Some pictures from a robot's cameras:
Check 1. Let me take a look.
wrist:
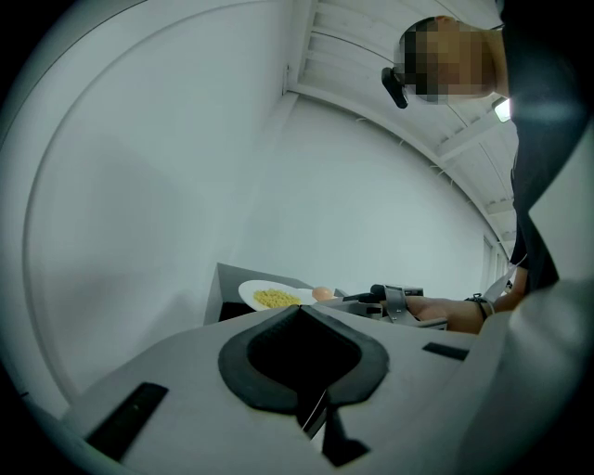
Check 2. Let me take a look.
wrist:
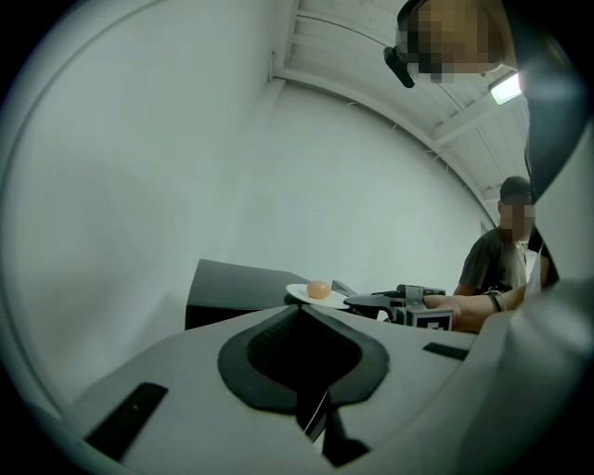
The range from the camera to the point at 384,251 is 106 centimetres.
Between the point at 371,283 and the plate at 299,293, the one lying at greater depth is the point at 371,283.
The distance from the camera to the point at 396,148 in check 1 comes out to 123 centimetres.
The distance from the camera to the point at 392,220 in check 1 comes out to 113 centimetres.
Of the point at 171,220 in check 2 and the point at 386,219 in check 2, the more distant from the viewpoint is the point at 386,219 in check 2.
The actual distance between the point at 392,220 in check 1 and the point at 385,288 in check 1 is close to 120 centimetres.
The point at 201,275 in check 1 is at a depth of 80 centimetres.
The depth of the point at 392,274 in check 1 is 109 centimetres.
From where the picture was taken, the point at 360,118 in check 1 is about 119 centimetres away.
